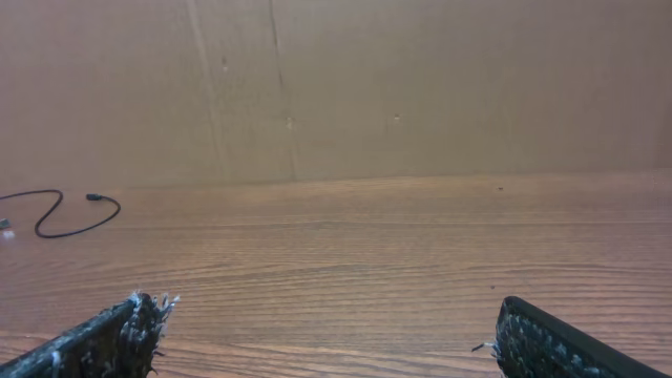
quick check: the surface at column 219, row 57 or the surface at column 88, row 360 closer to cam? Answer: The surface at column 88, row 360
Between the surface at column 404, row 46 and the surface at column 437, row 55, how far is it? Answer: 2.1 inches
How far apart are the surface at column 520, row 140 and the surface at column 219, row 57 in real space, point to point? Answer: 21.2 inches
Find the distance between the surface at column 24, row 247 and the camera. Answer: 21.1 inches
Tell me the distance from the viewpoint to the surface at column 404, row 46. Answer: 21.5 inches
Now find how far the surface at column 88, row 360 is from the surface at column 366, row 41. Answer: 22.3 inches
